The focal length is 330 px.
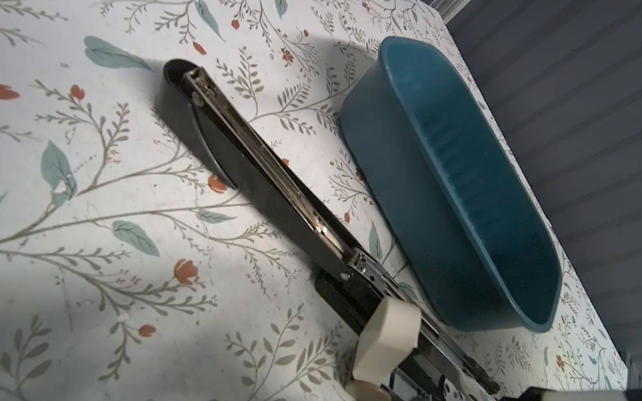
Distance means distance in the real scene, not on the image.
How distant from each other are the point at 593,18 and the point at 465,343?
608 mm

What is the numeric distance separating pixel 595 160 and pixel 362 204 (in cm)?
56.7

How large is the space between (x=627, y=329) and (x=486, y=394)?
1.907 feet

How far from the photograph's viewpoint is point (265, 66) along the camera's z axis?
265mm

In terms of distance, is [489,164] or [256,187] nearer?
[256,187]

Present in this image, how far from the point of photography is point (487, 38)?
0.707 metres

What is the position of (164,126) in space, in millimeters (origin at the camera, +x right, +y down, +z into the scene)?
(-88, -38, 184)

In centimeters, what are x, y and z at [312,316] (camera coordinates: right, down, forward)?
(-0.6, 6.6, 19.2)

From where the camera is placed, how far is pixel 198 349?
14.5 cm

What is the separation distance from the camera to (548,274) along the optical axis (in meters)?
0.310

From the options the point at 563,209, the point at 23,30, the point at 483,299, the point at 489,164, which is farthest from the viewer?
the point at 563,209

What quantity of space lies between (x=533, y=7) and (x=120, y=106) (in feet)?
2.457

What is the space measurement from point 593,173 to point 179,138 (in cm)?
70.8

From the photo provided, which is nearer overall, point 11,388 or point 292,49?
point 11,388

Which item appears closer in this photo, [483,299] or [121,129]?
[121,129]

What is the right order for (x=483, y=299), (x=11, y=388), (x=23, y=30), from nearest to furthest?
(x=11, y=388)
(x=23, y=30)
(x=483, y=299)

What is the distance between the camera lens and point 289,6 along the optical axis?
32.6 cm

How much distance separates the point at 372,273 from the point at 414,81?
0.758 ft

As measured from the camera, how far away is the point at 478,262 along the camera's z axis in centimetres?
22.9

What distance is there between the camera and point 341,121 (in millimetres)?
288

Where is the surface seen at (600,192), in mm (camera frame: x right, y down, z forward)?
(499, -10, 600)

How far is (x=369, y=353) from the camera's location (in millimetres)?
151

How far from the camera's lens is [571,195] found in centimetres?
63.0
